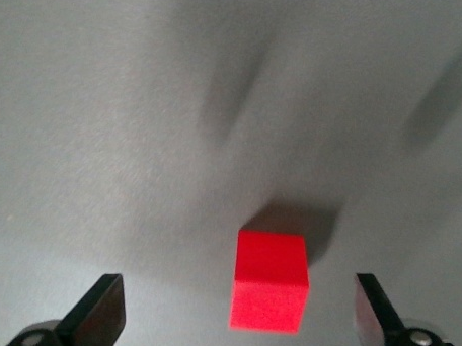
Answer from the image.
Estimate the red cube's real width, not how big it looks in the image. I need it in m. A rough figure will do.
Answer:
0.03 m.
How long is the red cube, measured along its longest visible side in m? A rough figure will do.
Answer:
0.05 m.
